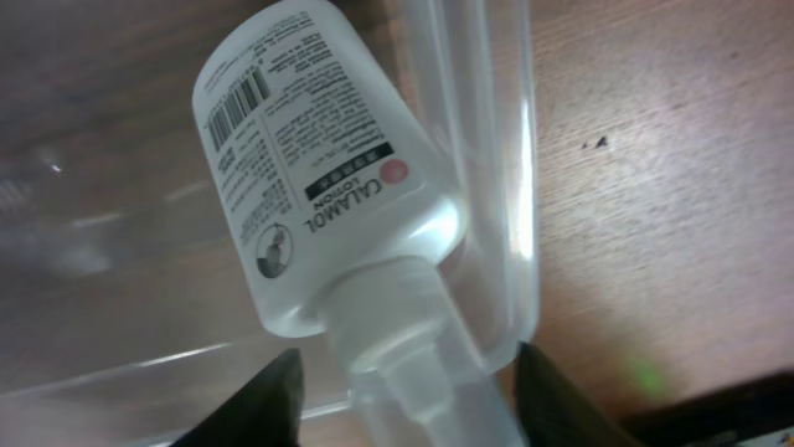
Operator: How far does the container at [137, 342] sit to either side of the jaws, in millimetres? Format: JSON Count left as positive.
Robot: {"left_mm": 139}
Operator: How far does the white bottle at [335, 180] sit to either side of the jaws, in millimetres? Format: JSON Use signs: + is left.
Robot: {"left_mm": 13}
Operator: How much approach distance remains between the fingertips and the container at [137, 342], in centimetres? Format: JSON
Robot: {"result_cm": 9.6}
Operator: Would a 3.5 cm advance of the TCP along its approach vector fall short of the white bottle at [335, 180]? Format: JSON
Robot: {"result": false}
